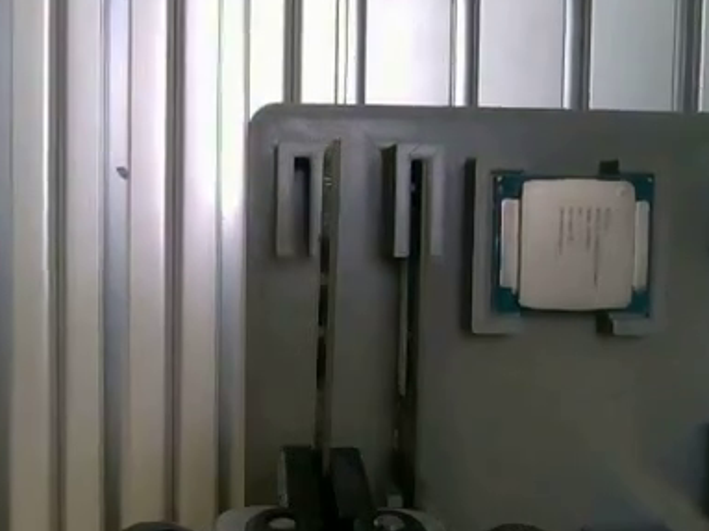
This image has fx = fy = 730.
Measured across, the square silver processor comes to 4.9 cm.
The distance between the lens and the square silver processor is 23.3 cm.
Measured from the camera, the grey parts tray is 25.0 cm away.
